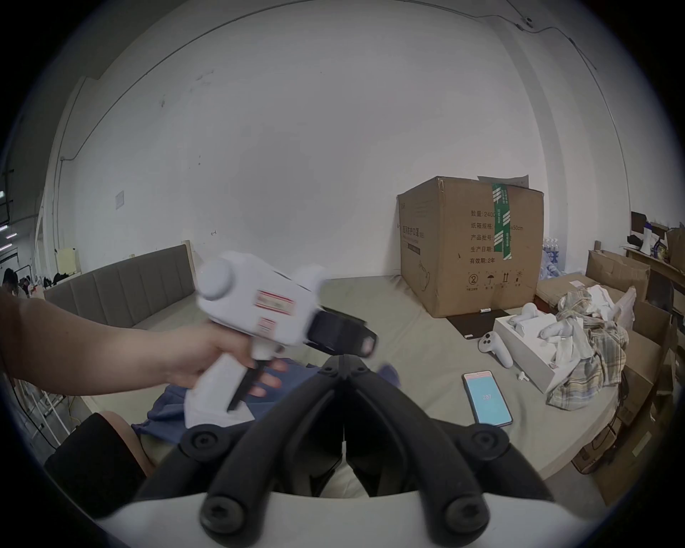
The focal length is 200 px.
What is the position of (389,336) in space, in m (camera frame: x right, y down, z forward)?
(0.147, 0.193, 0.604)

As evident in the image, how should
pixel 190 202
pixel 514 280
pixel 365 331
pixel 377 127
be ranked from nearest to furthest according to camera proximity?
pixel 365 331
pixel 514 280
pixel 377 127
pixel 190 202

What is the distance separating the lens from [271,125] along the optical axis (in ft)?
3.421

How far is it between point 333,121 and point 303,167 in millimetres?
363

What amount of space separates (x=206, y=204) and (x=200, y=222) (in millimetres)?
141

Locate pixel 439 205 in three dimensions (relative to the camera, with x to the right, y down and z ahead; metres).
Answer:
(0.316, -0.225, 0.592)

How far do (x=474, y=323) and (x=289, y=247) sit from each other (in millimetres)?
1088

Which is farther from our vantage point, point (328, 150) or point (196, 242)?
point (196, 242)

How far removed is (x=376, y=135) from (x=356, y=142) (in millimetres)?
132

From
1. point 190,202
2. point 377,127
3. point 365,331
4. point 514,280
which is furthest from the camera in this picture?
point 190,202

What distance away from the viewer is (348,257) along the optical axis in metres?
1.261

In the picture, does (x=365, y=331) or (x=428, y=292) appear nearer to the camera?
(x=365, y=331)

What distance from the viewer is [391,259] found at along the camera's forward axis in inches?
49.42

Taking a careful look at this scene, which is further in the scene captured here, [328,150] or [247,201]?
[247,201]

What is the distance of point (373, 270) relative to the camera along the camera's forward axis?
1276mm

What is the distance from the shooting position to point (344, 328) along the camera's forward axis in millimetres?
204

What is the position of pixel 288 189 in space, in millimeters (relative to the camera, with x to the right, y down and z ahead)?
(-337, -526, 1162)

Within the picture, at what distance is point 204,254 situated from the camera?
1.284 m

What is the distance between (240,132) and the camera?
1.052 metres

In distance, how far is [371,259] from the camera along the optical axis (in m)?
1.259

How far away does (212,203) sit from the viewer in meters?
1.187

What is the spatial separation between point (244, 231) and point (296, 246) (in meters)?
0.382

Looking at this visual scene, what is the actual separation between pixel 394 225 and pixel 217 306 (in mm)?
1190
